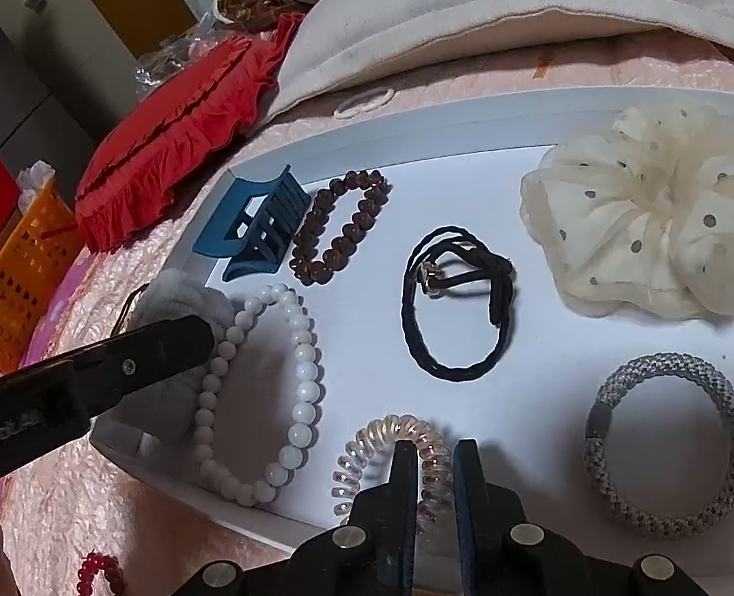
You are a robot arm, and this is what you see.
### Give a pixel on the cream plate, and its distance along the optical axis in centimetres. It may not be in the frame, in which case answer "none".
none

### what is distance of the cream scrunchie to the camera
Use centimetres. Leave out the unit. It may not be in the frame, in which case answer "none".
11.0

